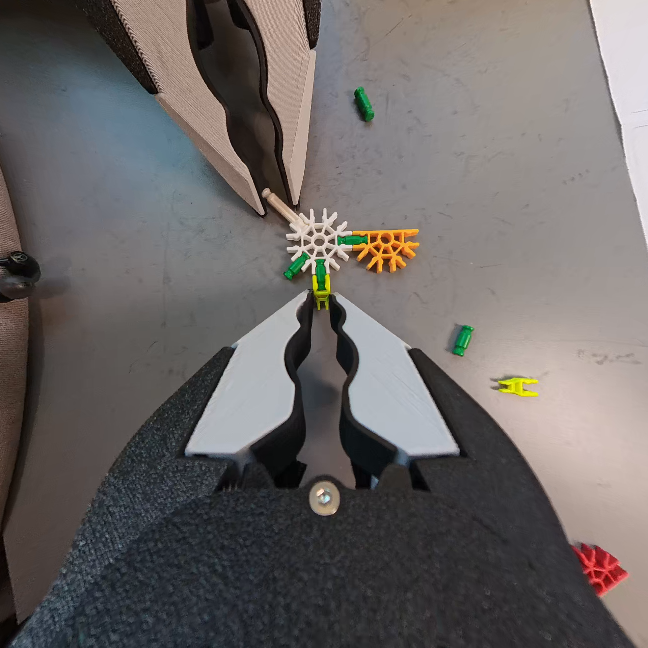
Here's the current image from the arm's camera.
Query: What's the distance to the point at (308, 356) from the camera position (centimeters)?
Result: roughly 15.7 cm
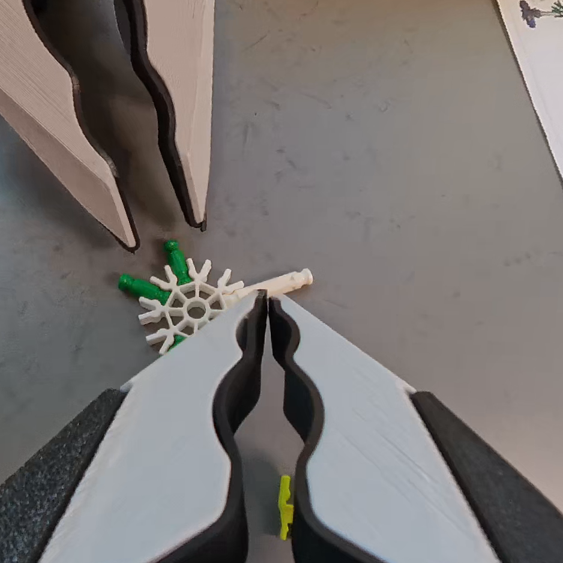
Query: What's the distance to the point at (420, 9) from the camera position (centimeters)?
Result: roughly 24.5 cm
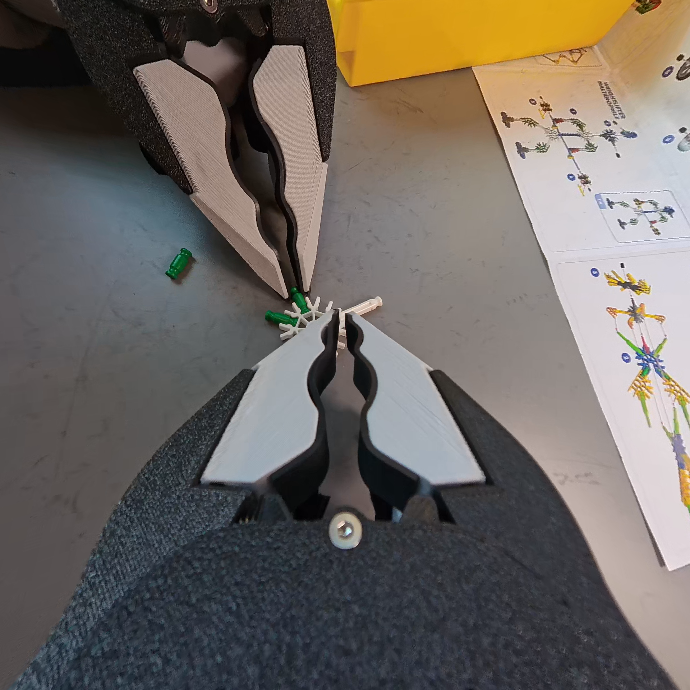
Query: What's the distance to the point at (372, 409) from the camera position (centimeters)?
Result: roughly 8.2 cm
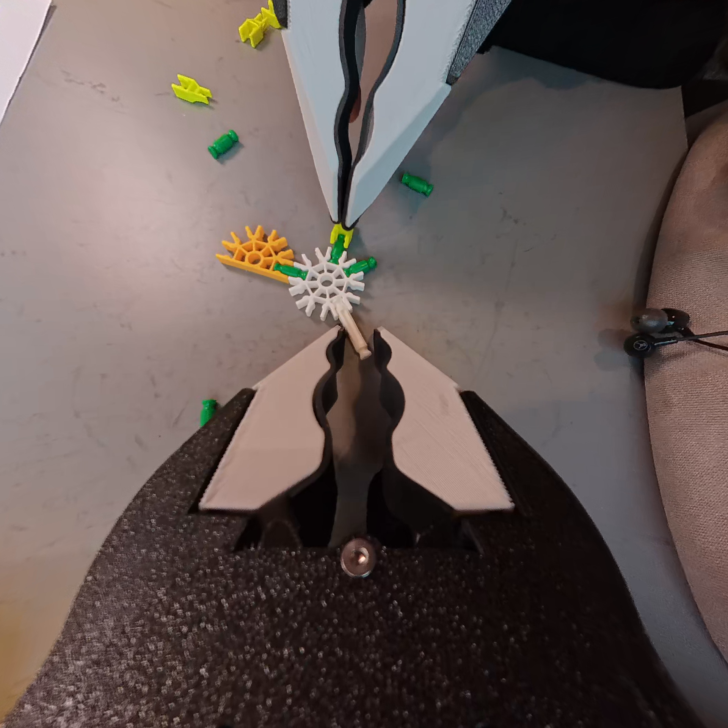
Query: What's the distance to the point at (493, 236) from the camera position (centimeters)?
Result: roughly 17.0 cm
